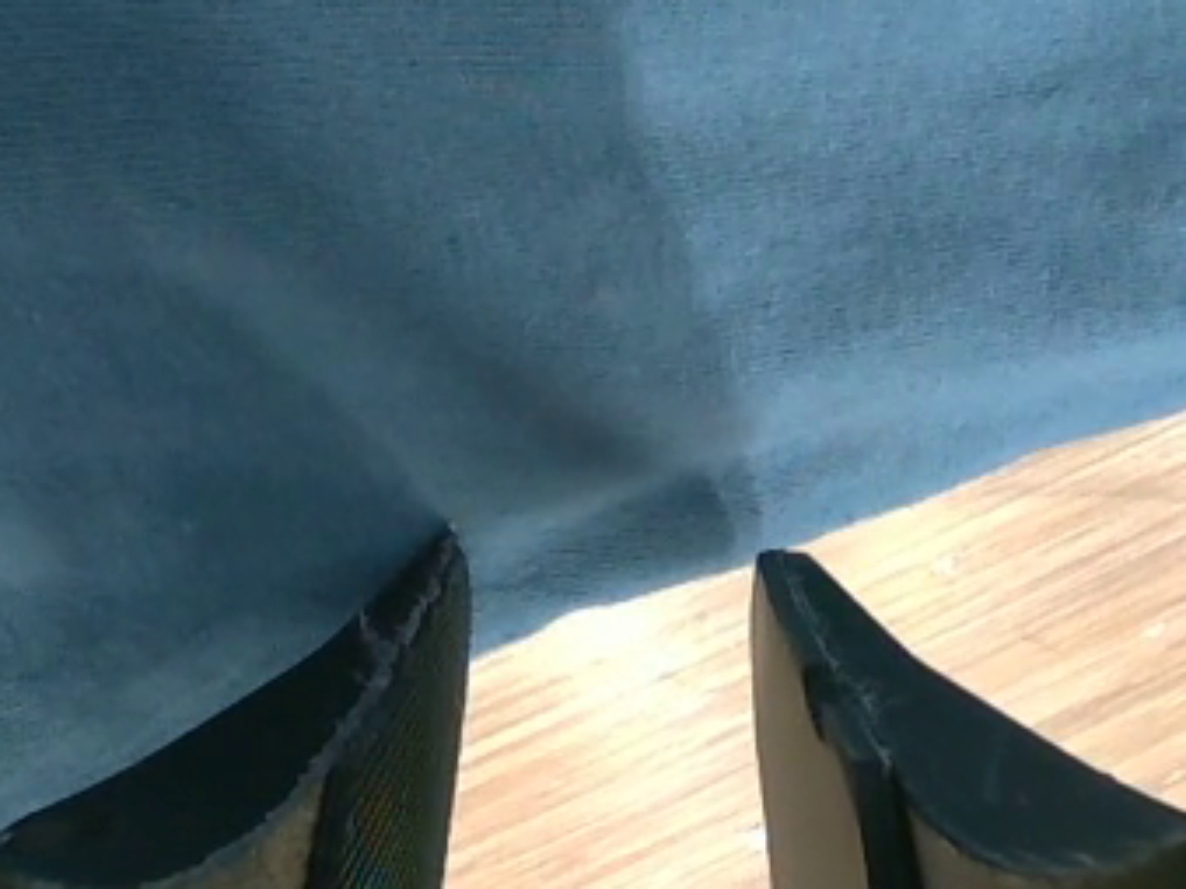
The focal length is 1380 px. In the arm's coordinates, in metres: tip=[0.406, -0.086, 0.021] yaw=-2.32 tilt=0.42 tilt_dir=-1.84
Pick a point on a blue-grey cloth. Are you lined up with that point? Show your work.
Blue-grey cloth: pixel (218, 75)
Where the gripper would land: (595, 530)
Error right in the picture ≈ -0.030 m
Error up in the picture ≈ 0.060 m
Picture right, in the arm's axes = (cos(yaw), sin(yaw)) = (cos(-2.32), sin(-2.32)) = (-0.681, -0.732)
Picture up, in the arm's axes = (-sin(yaw), cos(yaw)) = (0.732, -0.681)
Move = error right × picture right + error up × picture up = -0.030 × (-0.681, -0.732) + 0.060 × (0.732, -0.681) = (0.064, -0.019) m
New position = tip + move = (0.406, -0.086) + (0.064, -0.019) = (0.470, -0.105) m
Distance to move = √(0.064² + (-0.019)²) = 0.067 m
Lined up (within 0.02 m)? 0.067 ≥ 0.02, so no
